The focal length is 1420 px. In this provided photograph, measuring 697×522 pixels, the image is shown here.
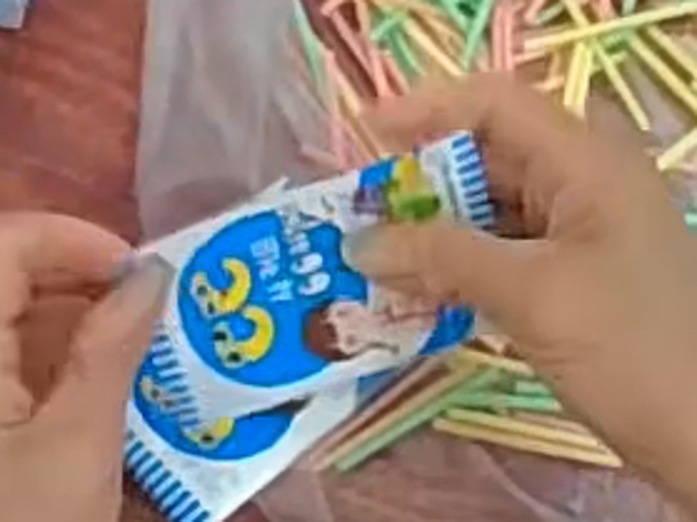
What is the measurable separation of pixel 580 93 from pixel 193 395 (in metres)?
0.188

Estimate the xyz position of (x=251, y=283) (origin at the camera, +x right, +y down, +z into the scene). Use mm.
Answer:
(-28, 6, 405)

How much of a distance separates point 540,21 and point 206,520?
21.3 cm

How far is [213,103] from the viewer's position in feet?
1.589

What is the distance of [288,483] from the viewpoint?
465 millimetres

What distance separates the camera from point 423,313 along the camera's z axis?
0.415m

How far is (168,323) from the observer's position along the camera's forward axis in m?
0.406

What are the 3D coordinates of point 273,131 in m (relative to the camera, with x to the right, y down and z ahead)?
(-0.026, -0.045, 0.486)

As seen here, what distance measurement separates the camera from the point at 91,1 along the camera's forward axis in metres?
0.512

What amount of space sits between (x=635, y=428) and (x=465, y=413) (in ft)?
0.356

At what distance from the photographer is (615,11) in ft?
1.705

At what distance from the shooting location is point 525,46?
51.4cm

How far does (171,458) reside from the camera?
0.447 meters

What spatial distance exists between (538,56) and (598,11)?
0.089 ft

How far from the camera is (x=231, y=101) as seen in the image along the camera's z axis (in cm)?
48.5

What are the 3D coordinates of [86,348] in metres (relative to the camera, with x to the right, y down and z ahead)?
(-0.071, 0.024, 0.377)
